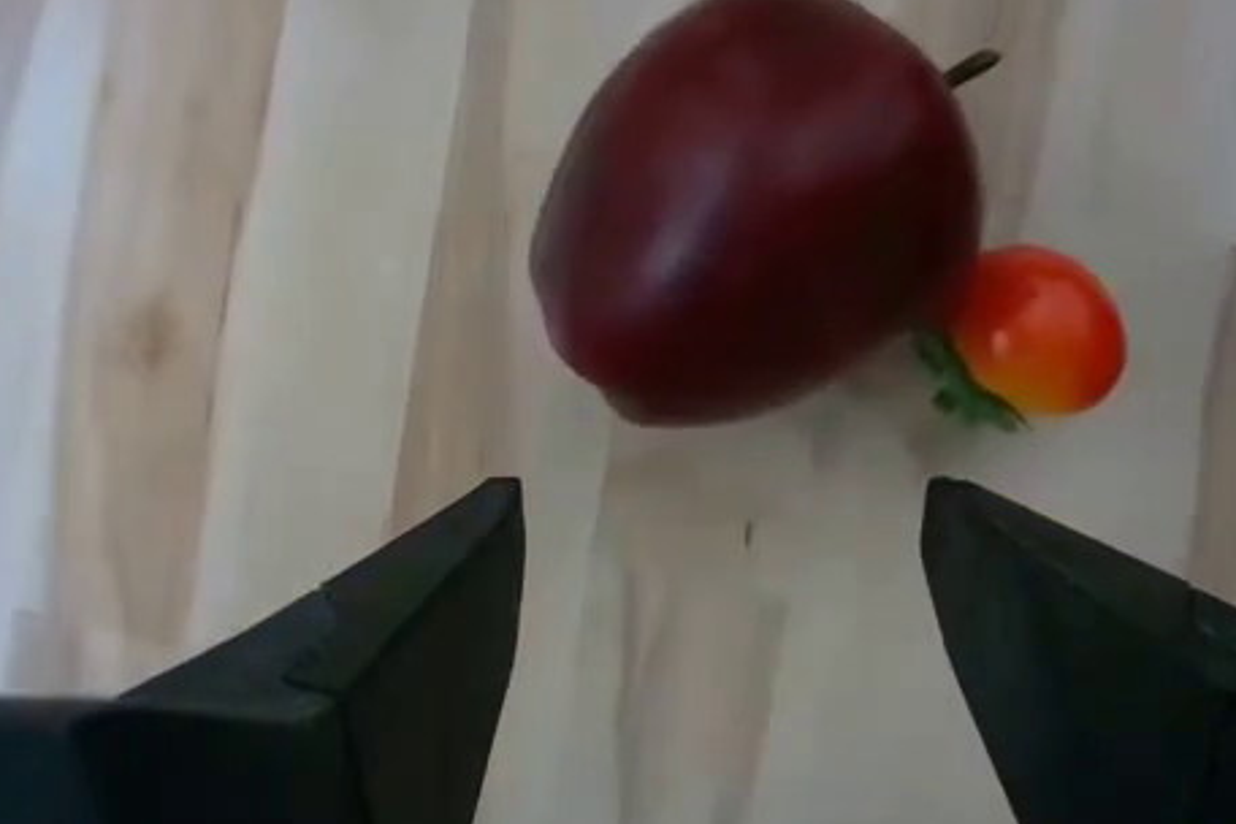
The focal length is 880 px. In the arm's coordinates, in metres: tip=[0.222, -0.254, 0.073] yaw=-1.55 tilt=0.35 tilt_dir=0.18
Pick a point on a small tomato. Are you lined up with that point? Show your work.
Small tomato: pixel (1039, 329)
Spot straight below the gripper: (718, 449)
Error right in the picture ≈ 0.056 m
Error up in the picture ≈ 0.025 m
Picture right, in the arm's axes = (cos(yaw), sin(yaw)) = (cos(-1.55), sin(-1.55)) = (0.021, -1.000)
Picture up, in the arm's axes = (-sin(yaw), cos(yaw)) = (1.000, 0.021)
Move = error right · picture right + error up · picture up = 0.056 · (0.021, -1.000) + 0.025 · (1.000, 0.021) = (0.026, -0.055) m
Target = tip + move = (0.222, -0.254) + (0.026, -0.055) = (0.248, -0.309) m
Length of the move = √(0.026² + (-0.055)²) = 0.061 m
Lined up (within 0.02 m)? 0.061 ≥ 0.02, so no
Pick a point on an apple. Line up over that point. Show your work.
Apple: pixel (754, 196)
Spot straight below the gripper: (718, 449)
Error right in the picture ≈ 0.004 m
Error up in the picture ≈ 0.043 m
Picture right, in the arm's axes = (cos(yaw), sin(yaw)) = (cos(-1.55), sin(-1.55)) = (0.021, -1.000)
Picture up, in the arm's axes = (-sin(yaw), cos(yaw)) = (1.000, 0.021)
Move = error right · picture right + error up · picture up = 0.004 · (0.021, -1.000) + 0.043 · (1.000, 0.021) = (0.043, -0.003) m
Target = tip + move = (0.222, -0.254) + (0.043, -0.003) = (0.265, -0.257) m
Length of the move = √(0.043² + (-0.003)²) = 0.043 m
Lined up before the move (within 0.02 m)? 0.043 ≥ 0.02, so no
